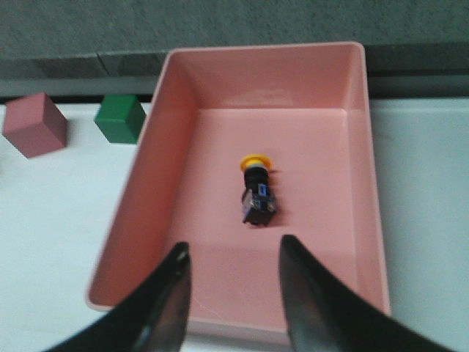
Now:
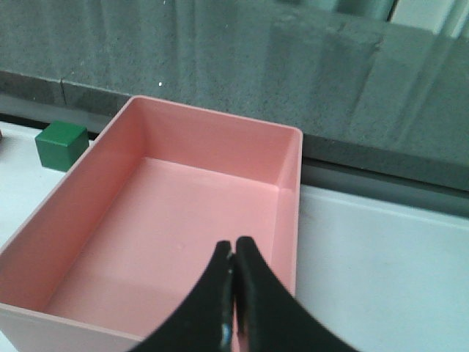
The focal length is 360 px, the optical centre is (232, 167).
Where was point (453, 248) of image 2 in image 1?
out of view
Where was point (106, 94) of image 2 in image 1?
[144, 57]
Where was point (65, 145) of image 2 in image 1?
[123, 121]
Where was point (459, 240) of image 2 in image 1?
out of view
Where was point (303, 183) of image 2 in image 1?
[372, 97]
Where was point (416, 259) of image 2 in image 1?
out of view
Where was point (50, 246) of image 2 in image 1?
[139, 230]
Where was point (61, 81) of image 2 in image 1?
[97, 54]
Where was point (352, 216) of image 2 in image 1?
[435, 125]
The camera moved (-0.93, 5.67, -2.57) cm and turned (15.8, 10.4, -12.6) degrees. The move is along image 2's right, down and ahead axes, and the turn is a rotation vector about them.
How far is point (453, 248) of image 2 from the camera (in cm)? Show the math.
In image 1: out of view, so can't triangulate
Depth: about 50.1 cm
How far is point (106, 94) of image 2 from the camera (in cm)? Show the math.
In image 1: (144, 57)
Lens distortion: small
With the camera's turn undone = (144, 57) rotated by (-15.8, -10.4, 12.6) degrees = (94, 132)
Disparity in y = 132 - 94 = 38 px
Pixels from centre = 132 - 167 = -35 px
Depth = (focal length * move down - pixels from centre * move ahead) / disparity = (360 * 5.67 - (-35) * (-2.57)) / 38 = (2041.2 - 89.95) / 38 = 1951.25 / 38 = 51.3 cm
